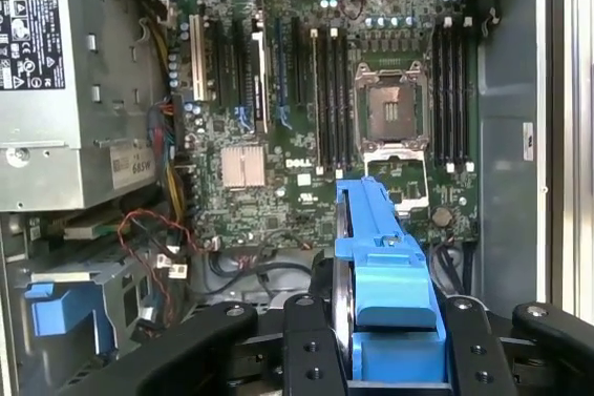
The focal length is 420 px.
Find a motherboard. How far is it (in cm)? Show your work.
Position in the image: (325, 76)
Opposite edges: (175, 108), (476, 92)
Apparent span = sqrt((476 - 175)^2 + (108 - 92)^2) = 301 px
Real span ≈ 31.8 cm
Depth = focal length * real span / apparent span = 420 * 31.8 / 301 = 44.4 cm
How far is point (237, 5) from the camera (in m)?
0.434
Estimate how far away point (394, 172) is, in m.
0.448
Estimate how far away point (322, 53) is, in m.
0.433
